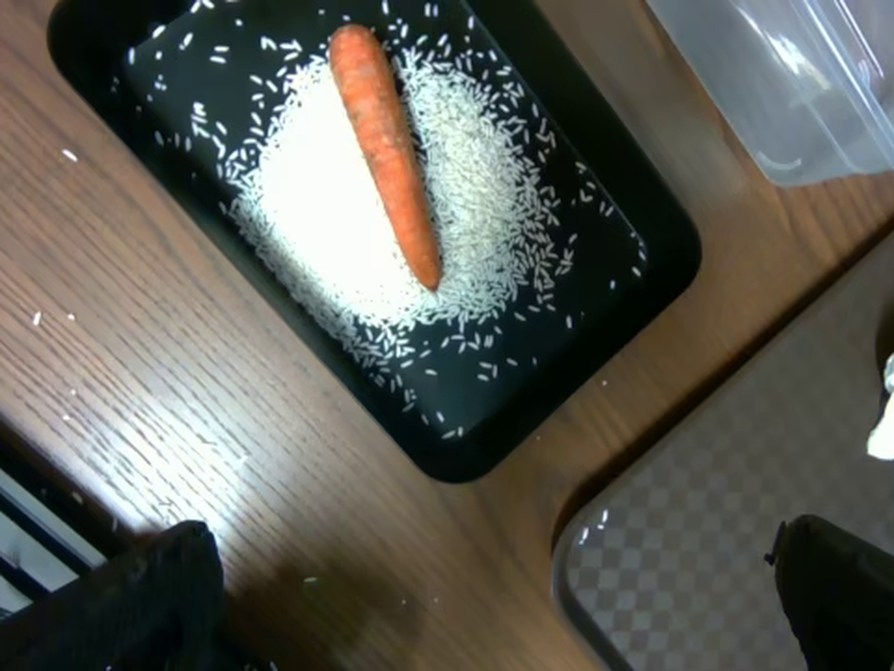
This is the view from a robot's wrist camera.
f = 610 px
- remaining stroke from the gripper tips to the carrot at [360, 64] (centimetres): 23.5
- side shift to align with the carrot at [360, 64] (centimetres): left: 6.2
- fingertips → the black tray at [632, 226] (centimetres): 27.4
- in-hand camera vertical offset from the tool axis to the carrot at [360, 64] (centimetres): up: 6.3
